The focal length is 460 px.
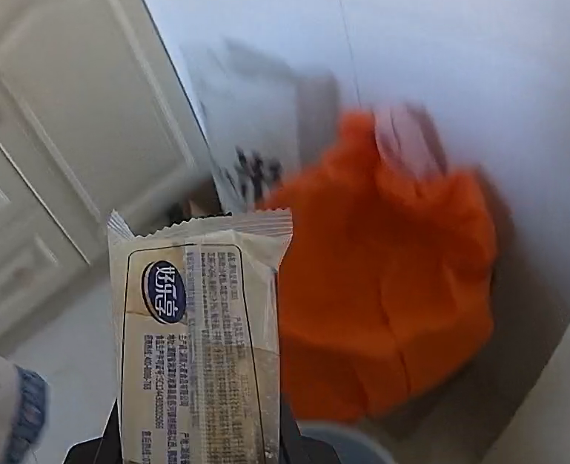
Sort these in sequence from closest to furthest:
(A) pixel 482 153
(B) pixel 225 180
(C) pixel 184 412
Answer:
(C) pixel 184 412, (A) pixel 482 153, (B) pixel 225 180

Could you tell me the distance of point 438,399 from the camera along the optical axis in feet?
2.515

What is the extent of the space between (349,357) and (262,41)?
18.64 inches

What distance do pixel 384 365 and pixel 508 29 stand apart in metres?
0.355

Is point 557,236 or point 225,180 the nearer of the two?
point 557,236

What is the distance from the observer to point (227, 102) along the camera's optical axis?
640 millimetres

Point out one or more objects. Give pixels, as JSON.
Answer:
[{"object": "clear wrapper", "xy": [199, 445]}]

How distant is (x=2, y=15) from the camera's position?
2.173 ft

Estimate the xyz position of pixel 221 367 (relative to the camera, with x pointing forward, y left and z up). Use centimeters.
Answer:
(10.2, 1.4, -3.1)

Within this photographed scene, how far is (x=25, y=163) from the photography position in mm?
832

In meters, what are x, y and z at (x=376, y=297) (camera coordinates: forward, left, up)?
(0.534, -0.109, -0.074)

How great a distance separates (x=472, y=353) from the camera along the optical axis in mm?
468

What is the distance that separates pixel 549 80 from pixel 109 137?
859 millimetres

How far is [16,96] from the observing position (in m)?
0.756

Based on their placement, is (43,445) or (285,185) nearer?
(285,185)

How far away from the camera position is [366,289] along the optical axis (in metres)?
0.539

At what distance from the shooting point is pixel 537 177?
17.18 inches

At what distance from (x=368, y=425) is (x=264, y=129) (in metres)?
0.527
